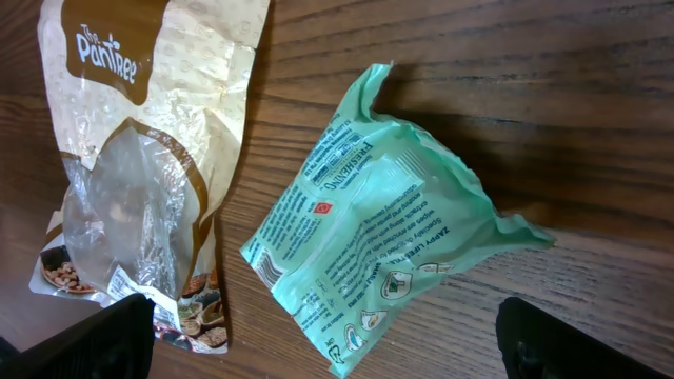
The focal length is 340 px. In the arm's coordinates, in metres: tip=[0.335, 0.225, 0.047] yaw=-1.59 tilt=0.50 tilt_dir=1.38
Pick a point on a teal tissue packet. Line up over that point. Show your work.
Teal tissue packet: pixel (382, 222)
Going straight down, the gripper lands at: (363, 275)
Gap right in the picture ~ 0.005 m
Gap up in the picture ~ 0.020 m
Picture right, in the arm's axes = (cos(yaw), sin(yaw)) = (cos(-1.59), sin(-1.59)) = (-0.019, -1.000)
Picture up, in the arm's axes = (-sin(yaw), cos(yaw)) = (1.000, -0.019)
Move = gap right * picture right + gap up * picture up = 0.005 * (-0.019, -1.000) + 0.020 * (1.000, -0.019) = (0.020, -0.005) m
New position = tip + move = (0.335, 0.225) + (0.020, -0.005) = (0.355, 0.220) m
Length of the move = sqrt(0.020**2 + (-0.005)**2) = 0.021 m
Lined up before the move (within 0.02 m)? 0.021 >= 0.02, so no
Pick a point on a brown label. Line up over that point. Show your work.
Brown label: pixel (111, 26)
Going straight down, the gripper lands at: (363, 275)
Gap right in the picture ~ -0.135 m
Gap up in the picture ~ 0.081 m
Picture right, in the arm's axes = (cos(yaw), sin(yaw)) = (cos(-1.59), sin(-1.59)) = (-0.019, -1.000)
Picture up, in the arm's axes = (-sin(yaw), cos(yaw)) = (1.000, -0.019)
Move = gap right * picture right + gap up * picture up = -0.135 * (-0.019, -1.000) + 0.081 * (1.000, -0.019) = (0.084, 0.133) m
New position = tip + move = (0.335, 0.225) + (0.084, 0.133) = (0.419, 0.358) m
Length of the move = sqrt(0.084**2 + 0.133**2) = 0.157 m
Lined up before the move (within 0.02 m)? 0.157 >= 0.02, so no
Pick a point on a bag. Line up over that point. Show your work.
Bag: pixel (149, 59)
Going straight down, the gripper lands at: (363, 275)
Gap right in the picture ~ -0.109 m
Gap up in the picture ~ 0.067 m
Picture right, in the arm's axes = (cos(yaw), sin(yaw)) = (cos(-1.59), sin(-1.59)) = (-0.019, -1.000)
Picture up, in the arm's axes = (-sin(yaw), cos(yaw)) = (1.000, -0.019)
Move = gap right * picture right + gap up * picture up = -0.109 * (-0.019, -1.000) + 0.067 * (1.000, -0.019) = (0.069, 0.108) m
New position = tip + move = (0.335, 0.225) + (0.069, 0.108) = (0.404, 0.333) m
Length of the move = sqrt(0.069**2 + 0.108**2) = 0.128 m
Lined up before the move (within 0.02 m)? 0.128 >= 0.02, so no
